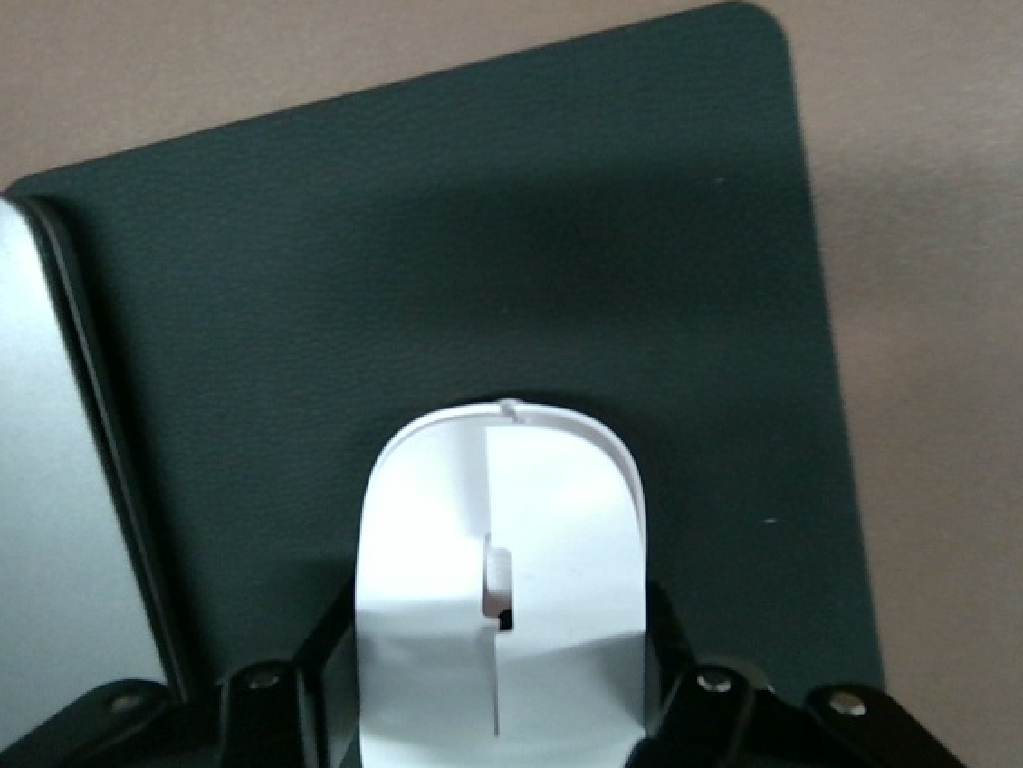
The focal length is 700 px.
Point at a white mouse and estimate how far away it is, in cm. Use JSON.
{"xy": [504, 538], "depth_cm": 12.6}
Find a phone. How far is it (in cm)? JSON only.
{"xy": [66, 593], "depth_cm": 14.8}
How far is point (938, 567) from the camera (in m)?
0.16
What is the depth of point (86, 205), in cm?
14.4
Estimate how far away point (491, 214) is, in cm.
14.5
